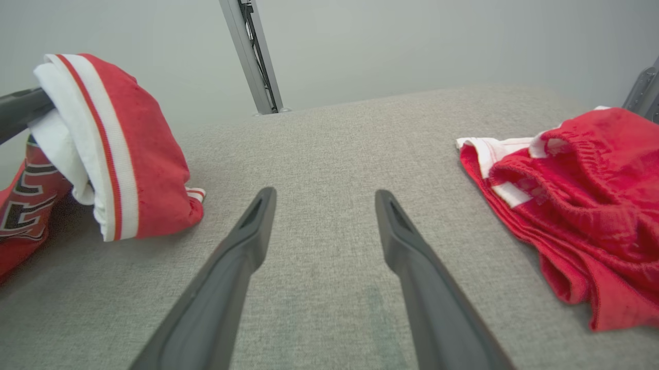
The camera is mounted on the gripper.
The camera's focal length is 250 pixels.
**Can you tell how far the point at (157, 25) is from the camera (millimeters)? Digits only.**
536

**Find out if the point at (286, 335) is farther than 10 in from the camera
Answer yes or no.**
No.

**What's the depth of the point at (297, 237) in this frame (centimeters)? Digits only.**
17.9

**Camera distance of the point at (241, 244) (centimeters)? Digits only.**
7.7

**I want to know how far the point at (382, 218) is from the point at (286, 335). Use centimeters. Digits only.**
9.0

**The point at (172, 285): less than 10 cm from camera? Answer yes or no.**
No.

